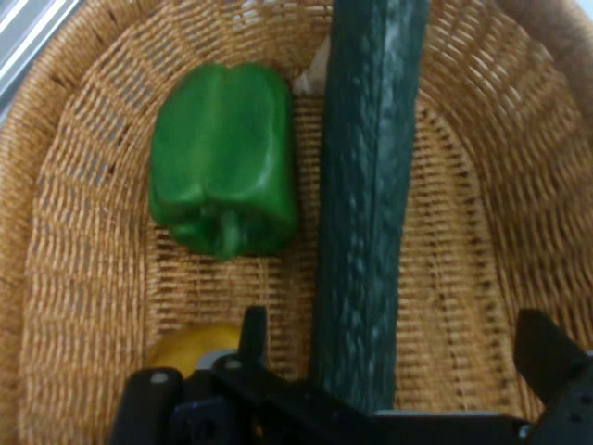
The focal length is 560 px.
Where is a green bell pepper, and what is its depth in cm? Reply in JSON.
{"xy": [222, 171], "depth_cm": 23.0}
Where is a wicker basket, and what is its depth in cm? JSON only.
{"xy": [83, 277], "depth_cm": 26.8}
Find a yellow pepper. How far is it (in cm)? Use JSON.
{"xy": [189, 349], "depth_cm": 22.9}
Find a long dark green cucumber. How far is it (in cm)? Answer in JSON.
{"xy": [366, 185], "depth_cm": 21.4}
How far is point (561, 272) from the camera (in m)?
0.243
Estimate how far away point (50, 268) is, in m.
0.254
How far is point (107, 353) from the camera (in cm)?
26.4
